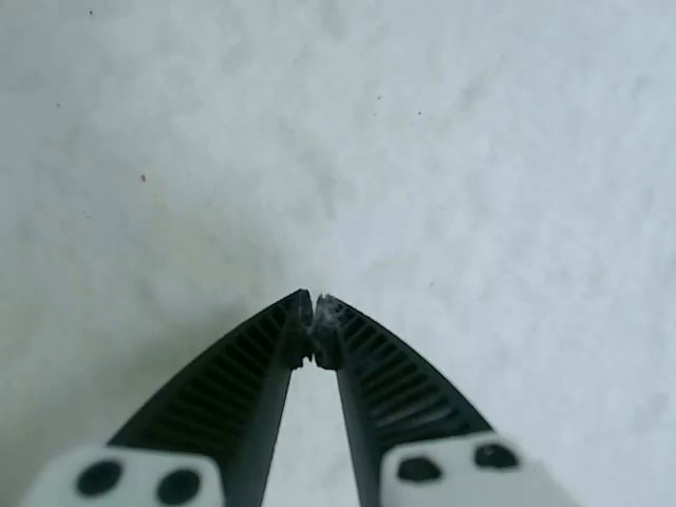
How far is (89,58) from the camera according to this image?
0.511 feet

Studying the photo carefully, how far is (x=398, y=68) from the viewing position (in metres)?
0.178

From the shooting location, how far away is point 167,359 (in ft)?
0.502

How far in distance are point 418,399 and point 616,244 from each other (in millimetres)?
130

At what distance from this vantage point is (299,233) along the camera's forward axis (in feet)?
0.542

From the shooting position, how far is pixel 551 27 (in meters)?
0.191

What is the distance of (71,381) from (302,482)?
0.263 feet

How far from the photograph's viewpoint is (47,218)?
14.9 centimetres

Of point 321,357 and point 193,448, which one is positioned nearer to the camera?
point 193,448

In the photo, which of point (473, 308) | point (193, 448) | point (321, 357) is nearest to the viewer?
point (193, 448)

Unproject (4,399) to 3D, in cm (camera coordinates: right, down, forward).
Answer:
(-10.1, 4.3, 13.9)

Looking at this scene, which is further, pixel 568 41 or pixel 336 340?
pixel 568 41

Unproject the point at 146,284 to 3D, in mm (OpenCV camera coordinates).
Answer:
(-65, 10, 154)

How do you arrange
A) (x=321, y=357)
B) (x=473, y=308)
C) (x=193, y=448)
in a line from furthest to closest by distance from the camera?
(x=473, y=308)
(x=321, y=357)
(x=193, y=448)

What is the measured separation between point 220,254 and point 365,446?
9.0 centimetres

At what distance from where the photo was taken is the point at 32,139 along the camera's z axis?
150mm

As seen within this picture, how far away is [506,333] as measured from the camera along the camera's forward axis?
175 mm

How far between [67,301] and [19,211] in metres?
0.031

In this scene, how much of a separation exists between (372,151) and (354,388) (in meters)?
0.097

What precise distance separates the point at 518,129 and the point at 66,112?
15.8 cm

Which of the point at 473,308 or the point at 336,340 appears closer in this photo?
the point at 336,340

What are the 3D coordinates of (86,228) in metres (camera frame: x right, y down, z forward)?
(-0.083, -0.008, 0.151)

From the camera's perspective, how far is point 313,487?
16.1cm
